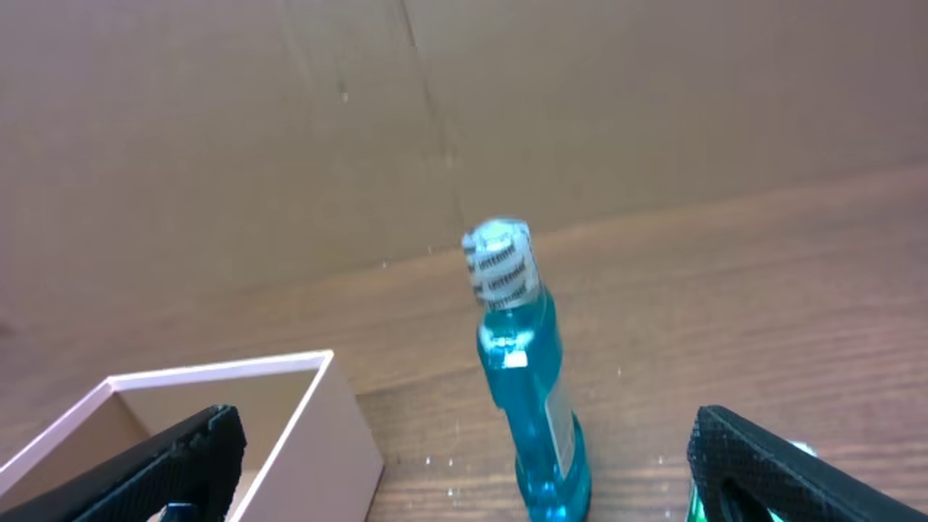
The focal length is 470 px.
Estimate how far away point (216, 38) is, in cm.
54.5
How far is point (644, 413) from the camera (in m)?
0.32
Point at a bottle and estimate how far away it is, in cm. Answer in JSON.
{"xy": [519, 350], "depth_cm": 19.9}
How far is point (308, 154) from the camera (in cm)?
60.2
